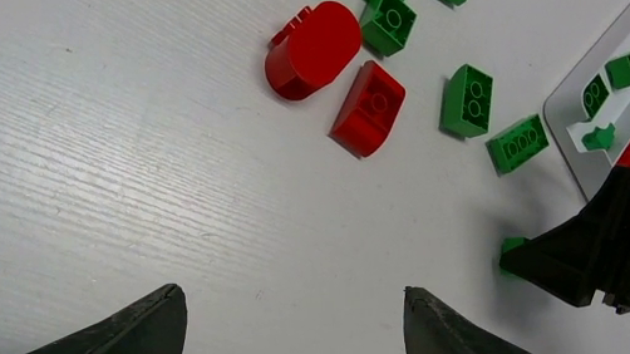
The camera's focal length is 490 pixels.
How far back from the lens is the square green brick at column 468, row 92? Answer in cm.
38.3 centimeters

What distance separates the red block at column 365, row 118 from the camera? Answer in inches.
13.0 inches

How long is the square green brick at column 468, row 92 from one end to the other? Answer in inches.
2.2 inches

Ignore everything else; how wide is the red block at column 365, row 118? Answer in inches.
1.4 inches

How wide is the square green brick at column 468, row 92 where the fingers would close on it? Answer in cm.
3.8 centimeters

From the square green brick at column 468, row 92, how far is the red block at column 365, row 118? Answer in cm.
10.8 centimeters

